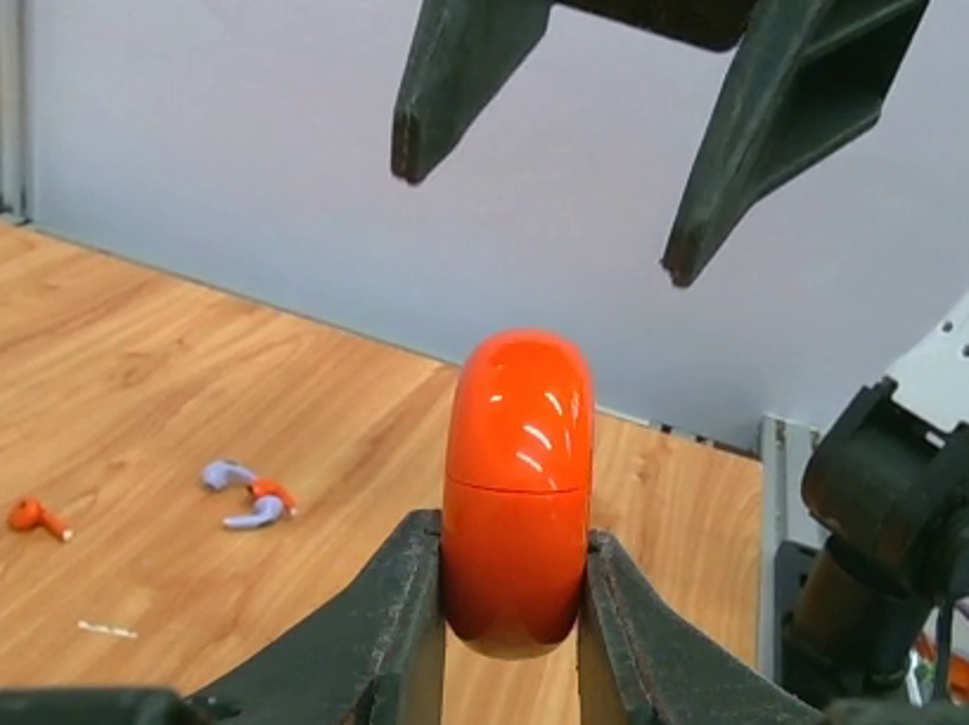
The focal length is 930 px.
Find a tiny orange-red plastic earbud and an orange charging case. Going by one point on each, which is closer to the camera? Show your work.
Tiny orange-red plastic earbud: pixel (31, 512), depth ≈ 45.7 cm
Orange charging case: pixel (520, 418), depth ≈ 12.1 cm
Comparison: 12.1 < 45.7
Closer: orange charging case
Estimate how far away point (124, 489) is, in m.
0.502
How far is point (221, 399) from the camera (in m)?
0.613
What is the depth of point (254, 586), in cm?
45.9
